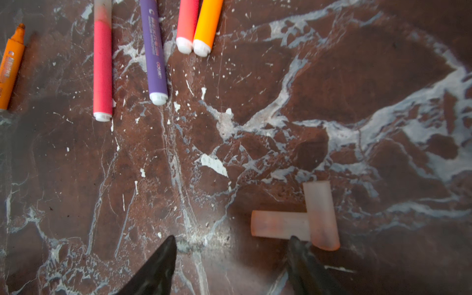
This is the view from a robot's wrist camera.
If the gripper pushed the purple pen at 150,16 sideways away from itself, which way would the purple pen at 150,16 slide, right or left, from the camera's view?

left

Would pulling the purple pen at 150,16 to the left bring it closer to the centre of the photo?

no

